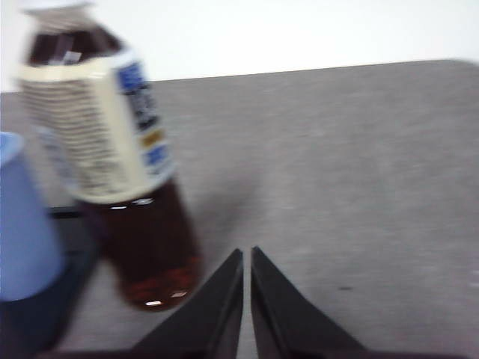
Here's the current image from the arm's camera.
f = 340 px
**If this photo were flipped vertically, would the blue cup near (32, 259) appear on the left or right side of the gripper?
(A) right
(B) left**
B

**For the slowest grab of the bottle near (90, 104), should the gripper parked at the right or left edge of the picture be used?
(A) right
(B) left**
A

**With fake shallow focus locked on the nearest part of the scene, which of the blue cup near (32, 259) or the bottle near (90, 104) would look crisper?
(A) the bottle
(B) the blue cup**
A

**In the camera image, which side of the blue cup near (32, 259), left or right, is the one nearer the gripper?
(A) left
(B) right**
B

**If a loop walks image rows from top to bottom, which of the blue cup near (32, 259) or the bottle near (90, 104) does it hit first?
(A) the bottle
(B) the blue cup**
A

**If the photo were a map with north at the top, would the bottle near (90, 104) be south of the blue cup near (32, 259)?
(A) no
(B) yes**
A

